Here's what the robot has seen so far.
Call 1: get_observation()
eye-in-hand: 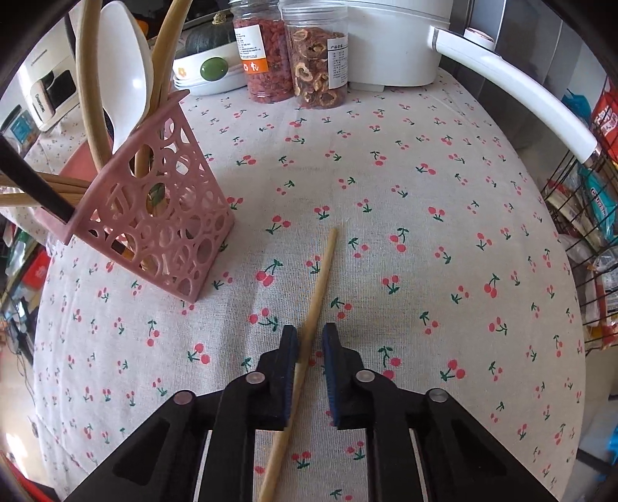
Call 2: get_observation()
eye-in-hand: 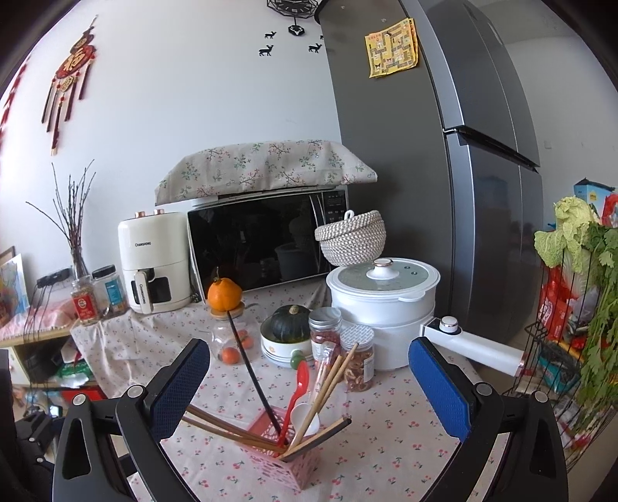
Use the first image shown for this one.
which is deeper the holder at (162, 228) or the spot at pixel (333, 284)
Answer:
The spot at pixel (333, 284)
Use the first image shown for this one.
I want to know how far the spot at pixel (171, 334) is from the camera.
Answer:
5.1 inches
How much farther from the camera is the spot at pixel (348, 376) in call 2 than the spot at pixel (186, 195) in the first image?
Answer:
11.7 inches
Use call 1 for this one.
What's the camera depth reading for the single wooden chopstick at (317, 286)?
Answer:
5.3 inches
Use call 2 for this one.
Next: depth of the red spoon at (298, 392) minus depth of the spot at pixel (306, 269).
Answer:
-17.1 inches
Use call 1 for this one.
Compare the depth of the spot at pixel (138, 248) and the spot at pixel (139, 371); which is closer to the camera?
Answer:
The spot at pixel (138, 248)
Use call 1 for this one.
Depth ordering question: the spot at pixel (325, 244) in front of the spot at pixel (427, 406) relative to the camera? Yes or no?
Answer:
No
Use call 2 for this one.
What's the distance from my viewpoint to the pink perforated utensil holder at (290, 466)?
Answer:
7.2 inches
